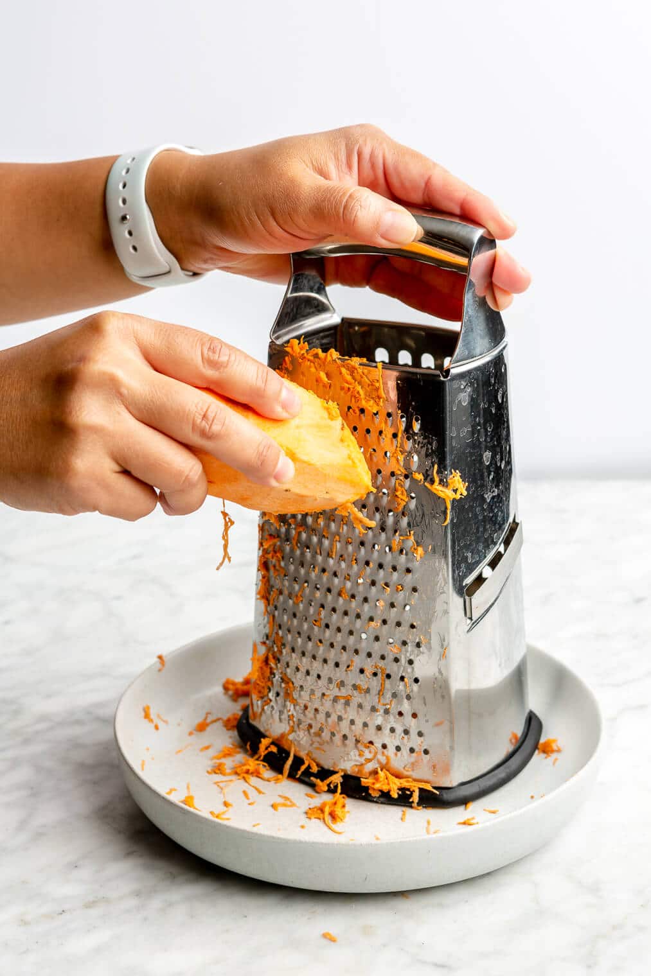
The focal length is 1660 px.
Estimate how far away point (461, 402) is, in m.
0.62
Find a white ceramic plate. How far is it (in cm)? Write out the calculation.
Pixel: (365, 822)
Endpoints: (123, 767), (577, 806)
Span in pixels = √((577 - 123)² + (806 - 767)²) = 456 px
Real span ≈ 17.3 cm
Distance from the camera = focal length · real span / span in pixels = 1660 · 17.3 / 456 = 63.0 cm
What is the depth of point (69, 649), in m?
0.82
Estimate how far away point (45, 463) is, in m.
0.58
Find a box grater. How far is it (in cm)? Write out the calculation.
Pixel: (423, 562)
Endpoints: (394, 801), (414, 211)
Span in pixels = √((414 - 394)² + (801 - 211)²) = 590 px
Real span ≈ 23.4 cm
Distance from the camera = focal length · real span / span in pixels = 1660 · 23.4 / 590 = 65.8 cm
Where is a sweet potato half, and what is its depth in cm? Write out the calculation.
Pixel: (309, 457)
Endpoints: (205, 472), (360, 453)
Span in pixels = √((360 - 205)² + (472 - 453)²) = 156 px
Real span ≈ 5.7 cm
Distance from the camera = focal length · real span / span in pixels = 1660 · 5.7 / 156 = 60.7 cm
